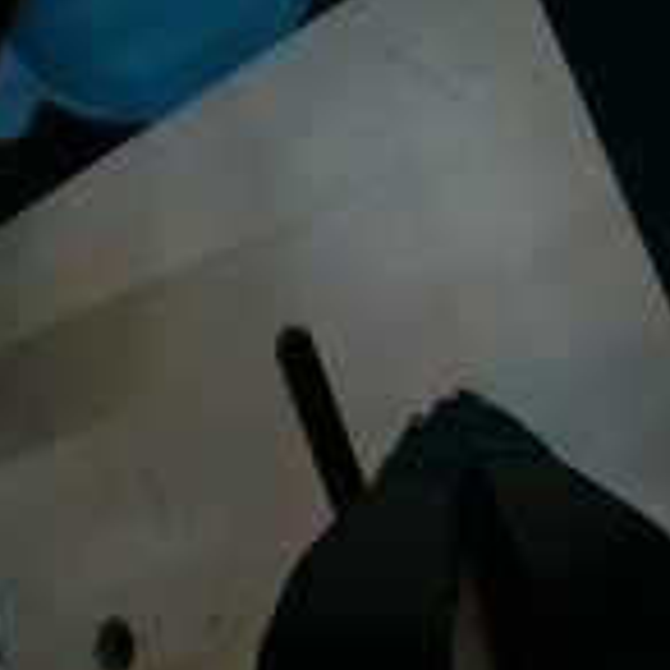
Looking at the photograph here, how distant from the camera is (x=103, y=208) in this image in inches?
6.54

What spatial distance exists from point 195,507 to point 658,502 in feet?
0.322

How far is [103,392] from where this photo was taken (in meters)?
0.162

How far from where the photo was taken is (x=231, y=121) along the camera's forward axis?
0.539 feet

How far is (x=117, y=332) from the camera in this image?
163 millimetres

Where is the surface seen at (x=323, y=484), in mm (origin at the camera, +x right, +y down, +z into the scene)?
(-2, 24, 153)

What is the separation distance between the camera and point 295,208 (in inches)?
6.30

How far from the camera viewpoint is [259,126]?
6.42 inches

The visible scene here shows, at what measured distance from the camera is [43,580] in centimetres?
15.9

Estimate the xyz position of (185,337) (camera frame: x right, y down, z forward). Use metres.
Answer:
(-0.032, 0.000, 0.160)

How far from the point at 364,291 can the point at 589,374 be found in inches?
1.97

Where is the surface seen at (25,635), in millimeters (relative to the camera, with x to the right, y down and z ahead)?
(-65, 48, 158)

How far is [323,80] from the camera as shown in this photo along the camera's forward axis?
16.2 cm

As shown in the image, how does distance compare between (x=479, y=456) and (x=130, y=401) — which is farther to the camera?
(x=130, y=401)

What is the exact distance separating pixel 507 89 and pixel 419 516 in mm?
88

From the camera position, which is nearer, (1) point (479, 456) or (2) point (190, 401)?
(1) point (479, 456)

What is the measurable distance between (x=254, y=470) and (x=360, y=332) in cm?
3.1

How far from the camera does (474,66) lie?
158 mm

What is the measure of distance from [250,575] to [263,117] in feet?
0.246

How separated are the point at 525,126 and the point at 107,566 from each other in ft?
0.376
